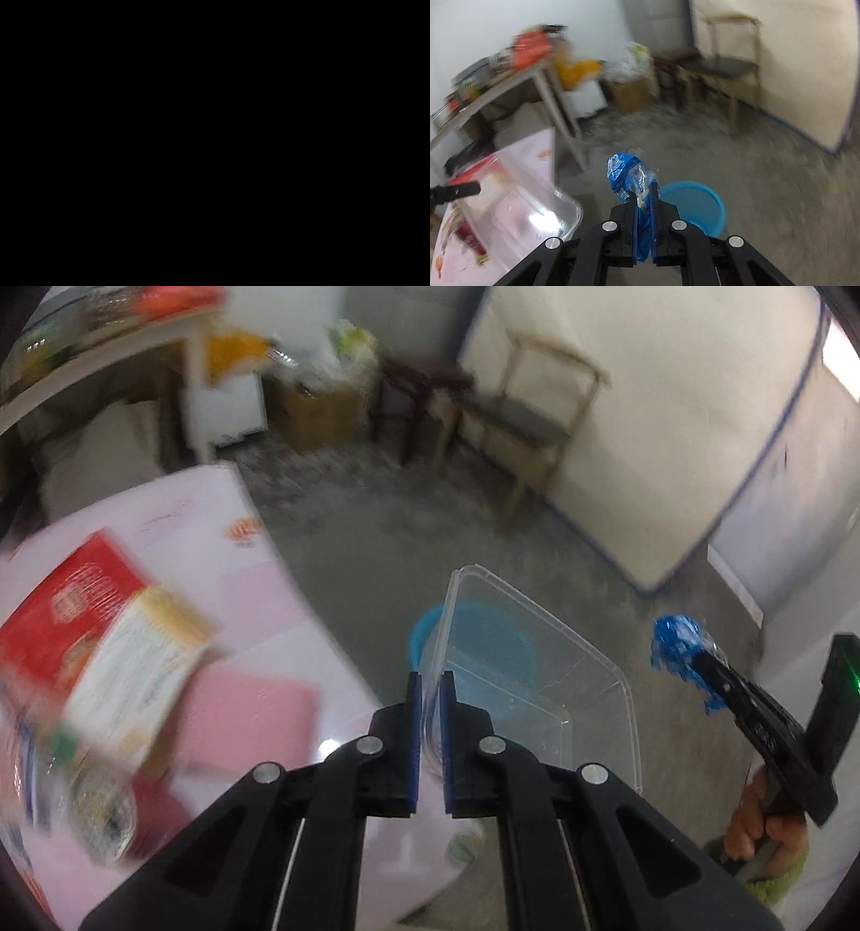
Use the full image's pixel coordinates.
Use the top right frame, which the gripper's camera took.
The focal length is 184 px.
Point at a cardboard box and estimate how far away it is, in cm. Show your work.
Location: (629, 91)
Edge pixels: (629, 80), (637, 111)
Size in pixels = sqrt((637 - 629)^2 + (111 - 80)^2) = 32 px
True size ≈ 27.5 cm
Distance = focal length * true size / size in pixels = 184 * 27.5 / 32 = 158.1 cm
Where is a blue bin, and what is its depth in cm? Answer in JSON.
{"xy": [701, 208], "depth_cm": 63.1}
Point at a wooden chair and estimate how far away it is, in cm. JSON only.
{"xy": [731, 65], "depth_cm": 92.4}
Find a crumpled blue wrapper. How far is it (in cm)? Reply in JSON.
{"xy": [623, 172], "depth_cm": 13.7}
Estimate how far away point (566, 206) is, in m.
0.345
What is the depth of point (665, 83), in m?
1.655
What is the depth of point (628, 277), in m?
0.576
